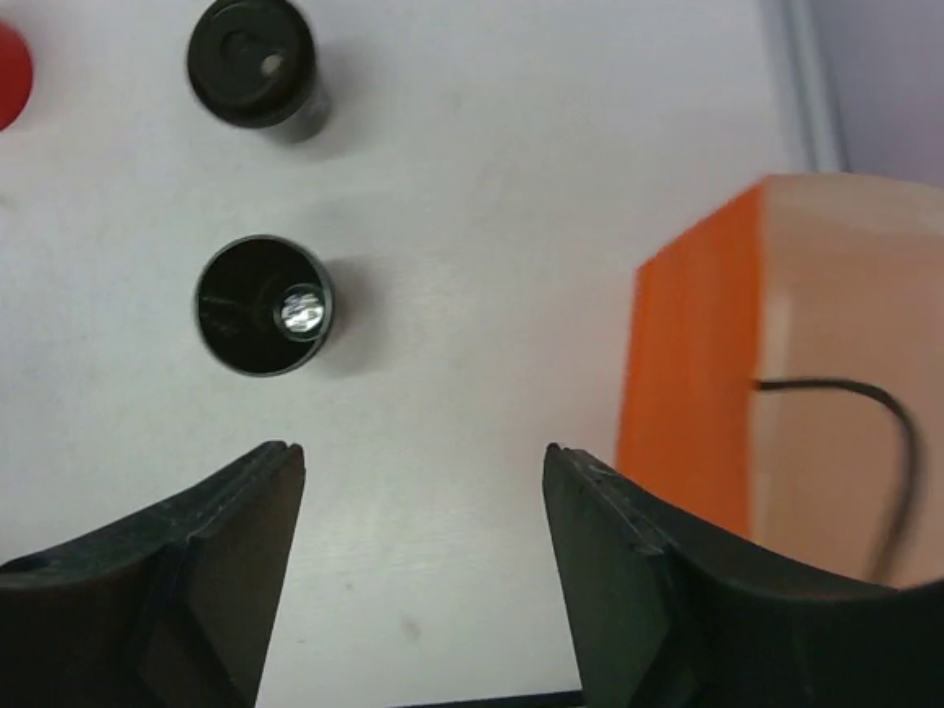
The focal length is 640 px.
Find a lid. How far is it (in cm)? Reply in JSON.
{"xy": [251, 48], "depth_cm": 38.7}
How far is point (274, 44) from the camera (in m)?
0.383
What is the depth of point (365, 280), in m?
0.498
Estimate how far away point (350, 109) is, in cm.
50.0
